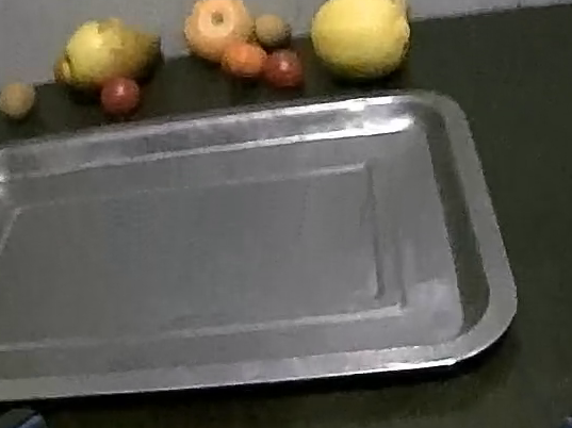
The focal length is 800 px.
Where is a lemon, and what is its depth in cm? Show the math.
Position in the image: (360, 34)
Endpoints: (311, 28), (409, 41)
Size in the image = sqrt((409 - 311)^2 + (41 - 28)^2) = 99 px
True size ≈ 5.8 cm
Distance = focal length * true size / size in the image = 800 * 5.8 / 99 = 46.9 cm
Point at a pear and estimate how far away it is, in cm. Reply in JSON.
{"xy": [102, 50], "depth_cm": 48.4}
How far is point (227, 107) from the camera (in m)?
0.478
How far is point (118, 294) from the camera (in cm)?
36.2
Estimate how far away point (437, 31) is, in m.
0.509
